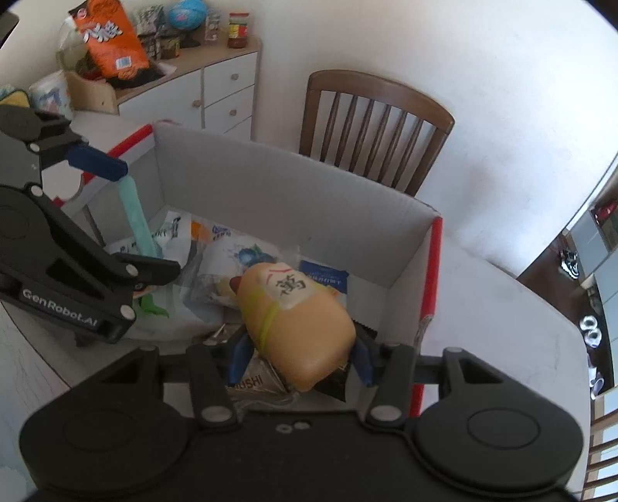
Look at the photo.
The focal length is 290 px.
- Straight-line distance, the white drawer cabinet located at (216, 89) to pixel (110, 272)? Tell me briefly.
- About 82.1 centimeters, straight-line.
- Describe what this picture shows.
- A black gripper holds a tan, rounded item over an open white box with red edges containing packaged items, with a wooden chair and a white cabinet behind it.
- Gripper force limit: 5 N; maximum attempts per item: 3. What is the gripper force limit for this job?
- 5 N
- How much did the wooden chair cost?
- Can't tell from the photo.
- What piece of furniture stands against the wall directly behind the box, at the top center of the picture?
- It is a brown wooden chair with a slatted back.
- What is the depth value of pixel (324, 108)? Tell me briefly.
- The camera is 80.2 centimeters from pixel (324, 108).
